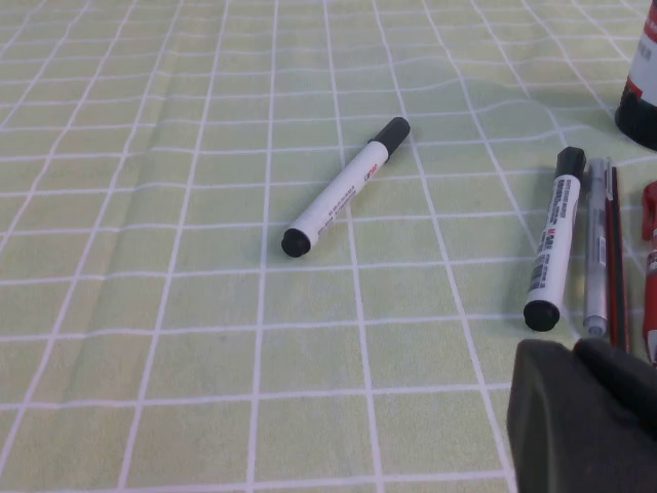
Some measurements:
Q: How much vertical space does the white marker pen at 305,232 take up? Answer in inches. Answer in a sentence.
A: The white marker pen at 305,232 stands 0.6 inches high.
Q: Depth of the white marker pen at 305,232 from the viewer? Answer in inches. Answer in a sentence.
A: The white marker pen at 305,232 has a depth from the camera of 12.6 inches.
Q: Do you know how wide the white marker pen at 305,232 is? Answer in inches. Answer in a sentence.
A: Edge to edge, the white marker pen at 305,232 spans 0.6 inches.
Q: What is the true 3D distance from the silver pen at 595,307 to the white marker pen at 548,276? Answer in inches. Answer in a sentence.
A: Measured in 3D, the distance from the silver pen at 595,307 to the white marker pen at 548,276 is 0.9 inches.
